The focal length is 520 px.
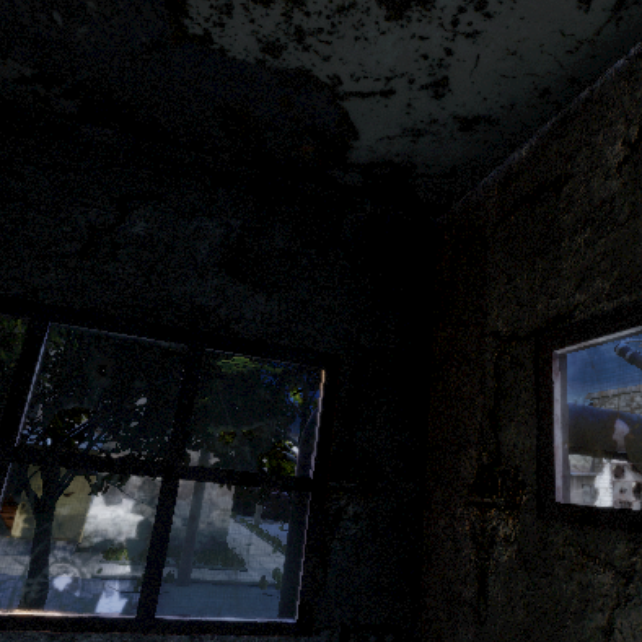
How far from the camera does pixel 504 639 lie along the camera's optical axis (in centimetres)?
362

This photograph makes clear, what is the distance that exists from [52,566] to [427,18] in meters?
22.8

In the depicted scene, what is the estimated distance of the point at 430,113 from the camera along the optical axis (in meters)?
4.35

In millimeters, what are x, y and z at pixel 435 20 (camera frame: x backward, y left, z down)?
(-3493, -780, -2025)

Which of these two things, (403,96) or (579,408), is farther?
(579,408)

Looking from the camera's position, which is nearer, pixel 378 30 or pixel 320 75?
pixel 378 30

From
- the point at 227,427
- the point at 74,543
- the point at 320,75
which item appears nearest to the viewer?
the point at 320,75

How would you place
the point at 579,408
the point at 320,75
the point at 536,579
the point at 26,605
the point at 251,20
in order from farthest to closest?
the point at 26,605, the point at 579,408, the point at 320,75, the point at 251,20, the point at 536,579

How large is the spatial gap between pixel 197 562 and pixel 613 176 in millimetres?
24259

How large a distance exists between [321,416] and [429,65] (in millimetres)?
3156

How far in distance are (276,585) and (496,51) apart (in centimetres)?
2023

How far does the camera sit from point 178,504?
25287 millimetres

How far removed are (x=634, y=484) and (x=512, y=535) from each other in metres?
35.4

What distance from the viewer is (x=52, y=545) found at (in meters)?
23.0

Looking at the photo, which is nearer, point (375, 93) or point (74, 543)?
point (375, 93)

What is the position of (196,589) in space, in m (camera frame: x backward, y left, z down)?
(-18.53, 4.36, 9.45)

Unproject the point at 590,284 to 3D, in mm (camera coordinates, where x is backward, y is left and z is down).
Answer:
(-3457, -1828, -247)

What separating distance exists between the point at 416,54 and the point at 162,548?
436cm

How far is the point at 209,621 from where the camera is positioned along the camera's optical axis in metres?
4.32

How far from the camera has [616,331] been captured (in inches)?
127

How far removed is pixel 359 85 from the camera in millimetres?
4150

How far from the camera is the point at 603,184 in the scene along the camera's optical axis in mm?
3513

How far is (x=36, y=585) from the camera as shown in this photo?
911cm
